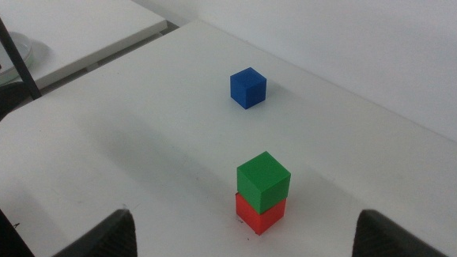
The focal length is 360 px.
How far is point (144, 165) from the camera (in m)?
0.59
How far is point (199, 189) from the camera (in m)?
0.56
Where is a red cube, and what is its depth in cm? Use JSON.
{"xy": [259, 222], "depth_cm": 47.9}
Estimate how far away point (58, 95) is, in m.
0.72
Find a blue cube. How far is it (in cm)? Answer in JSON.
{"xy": [247, 87], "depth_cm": 65.6}
